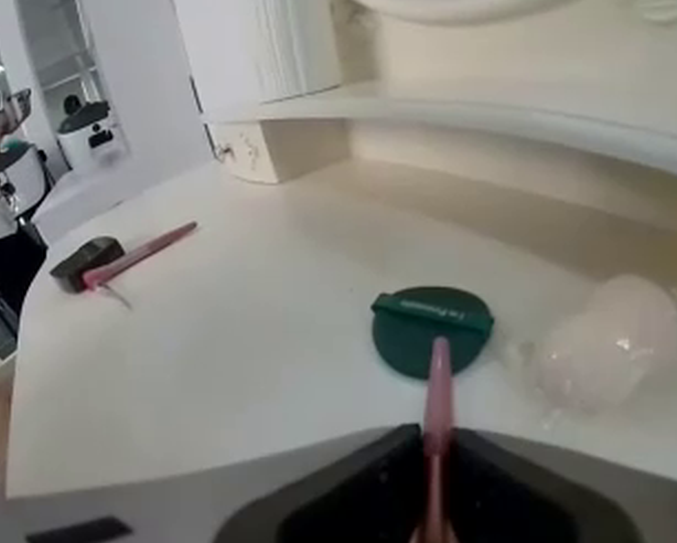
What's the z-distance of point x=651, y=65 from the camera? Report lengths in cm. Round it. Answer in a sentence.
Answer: In camera coordinates, point x=651, y=65 has a depth of 12 centimeters.
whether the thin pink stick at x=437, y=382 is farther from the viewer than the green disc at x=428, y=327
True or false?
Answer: False
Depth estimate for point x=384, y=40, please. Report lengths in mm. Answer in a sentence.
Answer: The estimated depth of point x=384, y=40 from the camera is 284 millimeters.
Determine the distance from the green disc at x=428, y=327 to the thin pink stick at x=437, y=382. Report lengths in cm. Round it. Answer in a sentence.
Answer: The green disc at x=428, y=327 and the thin pink stick at x=437, y=382 sit about 3 centimeters from each other.
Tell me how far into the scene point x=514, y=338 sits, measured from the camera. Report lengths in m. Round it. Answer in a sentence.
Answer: The distance from the camera to point x=514, y=338 is 0.13 meters.
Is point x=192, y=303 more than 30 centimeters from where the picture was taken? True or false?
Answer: False
